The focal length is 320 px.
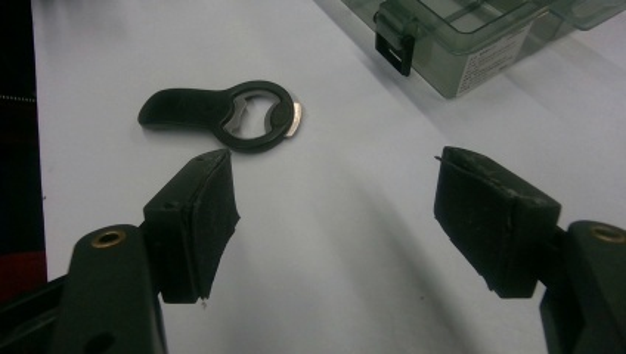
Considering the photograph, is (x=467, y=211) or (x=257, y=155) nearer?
(x=467, y=211)

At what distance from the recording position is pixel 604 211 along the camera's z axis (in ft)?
0.410

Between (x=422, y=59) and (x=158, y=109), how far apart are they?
14.6 centimetres

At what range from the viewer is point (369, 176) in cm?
15.1

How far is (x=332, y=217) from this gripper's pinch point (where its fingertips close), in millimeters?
34

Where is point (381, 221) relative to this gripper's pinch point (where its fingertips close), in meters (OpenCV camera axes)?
(0.021, 0.013, 0.027)

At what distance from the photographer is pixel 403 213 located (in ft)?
0.457

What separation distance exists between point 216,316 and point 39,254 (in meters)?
0.124

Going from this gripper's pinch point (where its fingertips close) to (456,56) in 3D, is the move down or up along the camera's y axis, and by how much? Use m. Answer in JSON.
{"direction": "up", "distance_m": 0.059}

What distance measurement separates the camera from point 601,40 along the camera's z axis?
163mm

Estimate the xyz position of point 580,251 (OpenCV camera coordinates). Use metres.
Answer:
(0.051, 0.014, 0.061)

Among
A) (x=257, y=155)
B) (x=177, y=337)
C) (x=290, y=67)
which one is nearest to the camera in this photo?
(x=177, y=337)

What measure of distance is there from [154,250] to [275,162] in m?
0.099

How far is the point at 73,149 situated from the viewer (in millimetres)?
199

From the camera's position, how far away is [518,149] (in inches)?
5.65

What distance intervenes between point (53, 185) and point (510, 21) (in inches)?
9.91

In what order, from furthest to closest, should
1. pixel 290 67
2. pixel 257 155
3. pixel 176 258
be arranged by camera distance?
pixel 290 67, pixel 257 155, pixel 176 258

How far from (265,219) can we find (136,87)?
0.460 feet

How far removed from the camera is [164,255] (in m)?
0.069

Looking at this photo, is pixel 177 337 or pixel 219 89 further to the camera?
pixel 219 89

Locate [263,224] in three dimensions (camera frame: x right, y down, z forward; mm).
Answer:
(-23, 23, 150)

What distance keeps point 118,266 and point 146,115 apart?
0.146 metres

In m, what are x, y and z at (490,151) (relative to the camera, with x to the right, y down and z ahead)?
(0.081, -0.012, 0.145)

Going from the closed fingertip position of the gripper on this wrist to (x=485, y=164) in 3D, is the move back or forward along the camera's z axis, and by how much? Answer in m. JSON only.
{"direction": "back", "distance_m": 0.029}

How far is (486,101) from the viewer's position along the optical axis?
0.519 feet

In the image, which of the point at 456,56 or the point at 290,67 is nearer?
the point at 456,56

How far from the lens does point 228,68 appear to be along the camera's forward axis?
0.675 feet
